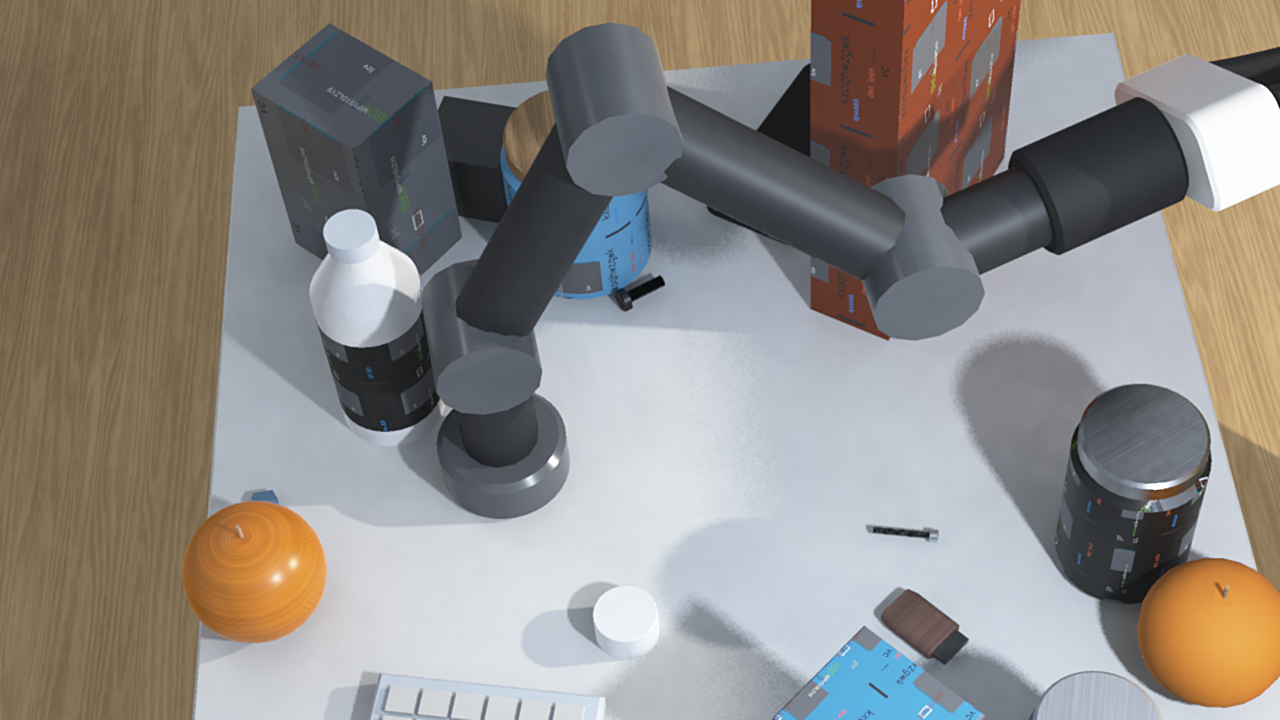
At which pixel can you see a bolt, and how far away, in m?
(637, 292), 1.398 m

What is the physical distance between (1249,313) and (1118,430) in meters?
1.104

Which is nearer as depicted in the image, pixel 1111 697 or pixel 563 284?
pixel 1111 697

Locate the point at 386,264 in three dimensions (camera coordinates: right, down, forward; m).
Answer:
(-0.146, -0.055, 1.253)

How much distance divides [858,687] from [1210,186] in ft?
1.031

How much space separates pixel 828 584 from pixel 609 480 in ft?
0.494

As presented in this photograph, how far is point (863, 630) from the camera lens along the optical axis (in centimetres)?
110.5

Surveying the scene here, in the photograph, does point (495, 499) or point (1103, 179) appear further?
point (495, 499)

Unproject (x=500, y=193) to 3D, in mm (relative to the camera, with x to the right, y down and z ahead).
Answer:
(-91, -109, 1428)

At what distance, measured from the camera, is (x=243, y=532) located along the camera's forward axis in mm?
1228

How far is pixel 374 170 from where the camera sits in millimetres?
1328

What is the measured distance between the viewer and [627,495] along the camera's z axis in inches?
51.88

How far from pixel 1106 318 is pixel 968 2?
24.4cm

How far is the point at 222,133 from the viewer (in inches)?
96.78

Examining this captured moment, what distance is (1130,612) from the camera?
4.094 feet

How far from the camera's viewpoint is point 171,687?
2.032 meters

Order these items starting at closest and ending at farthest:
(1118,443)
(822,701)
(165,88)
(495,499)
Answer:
(822,701)
(1118,443)
(495,499)
(165,88)

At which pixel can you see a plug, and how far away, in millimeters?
(924, 627), 1239 millimeters

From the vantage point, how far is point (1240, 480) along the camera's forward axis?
2.097 m
